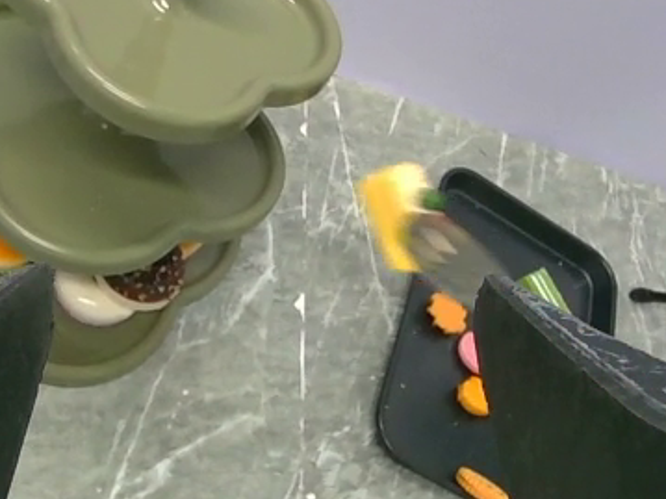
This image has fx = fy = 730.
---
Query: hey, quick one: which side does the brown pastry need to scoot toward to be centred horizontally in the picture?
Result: Right.
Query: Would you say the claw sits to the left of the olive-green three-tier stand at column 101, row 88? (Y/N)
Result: N.
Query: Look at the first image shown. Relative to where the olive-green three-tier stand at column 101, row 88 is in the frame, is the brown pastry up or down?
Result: Down.
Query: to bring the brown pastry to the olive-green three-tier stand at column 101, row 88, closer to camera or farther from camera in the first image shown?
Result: Closer.
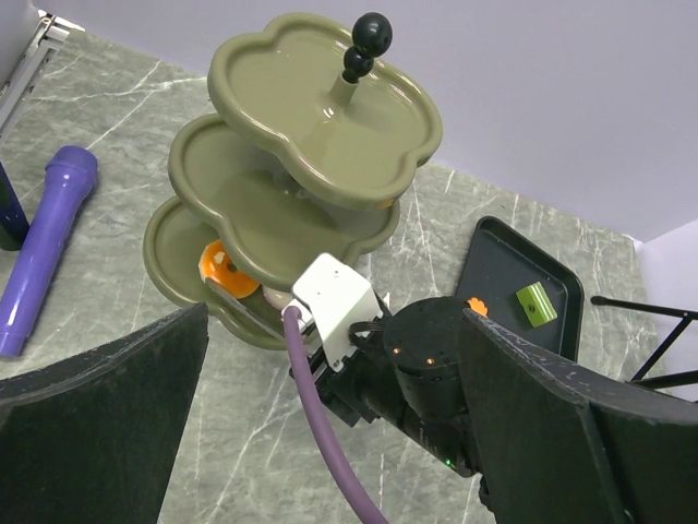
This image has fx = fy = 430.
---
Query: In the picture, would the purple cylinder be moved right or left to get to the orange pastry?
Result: Right.
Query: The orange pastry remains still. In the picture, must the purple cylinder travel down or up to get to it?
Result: Down.
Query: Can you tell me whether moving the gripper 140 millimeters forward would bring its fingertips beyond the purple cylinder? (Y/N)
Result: N.
